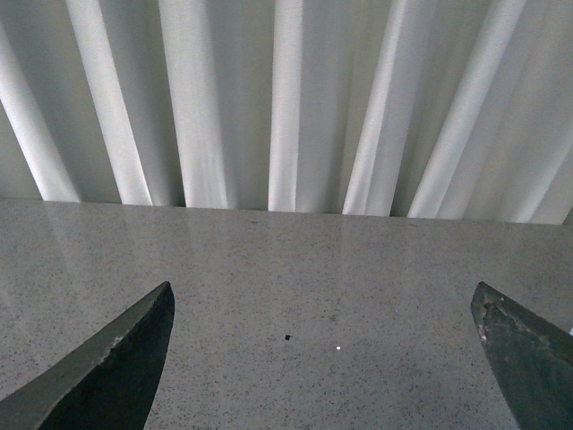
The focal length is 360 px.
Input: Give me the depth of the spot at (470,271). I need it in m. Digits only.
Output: 0.535
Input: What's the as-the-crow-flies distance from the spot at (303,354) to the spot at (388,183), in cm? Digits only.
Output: 35.0
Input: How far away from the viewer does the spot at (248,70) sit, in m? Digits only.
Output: 0.552
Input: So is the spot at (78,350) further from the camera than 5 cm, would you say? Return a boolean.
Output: true
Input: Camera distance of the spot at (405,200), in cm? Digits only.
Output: 66.7
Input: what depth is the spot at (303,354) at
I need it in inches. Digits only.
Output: 15.7
